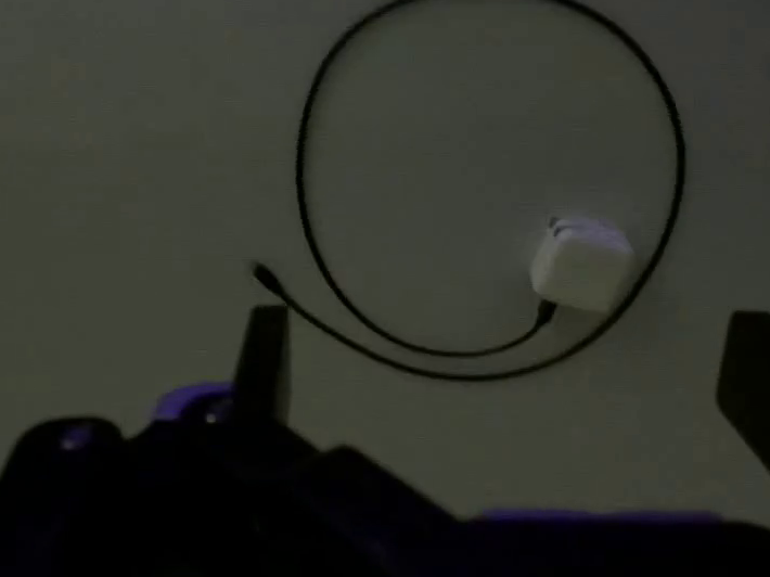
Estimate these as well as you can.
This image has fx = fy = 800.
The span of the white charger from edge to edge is 5.5 centimeters.
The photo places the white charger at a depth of 44.1 centimeters.
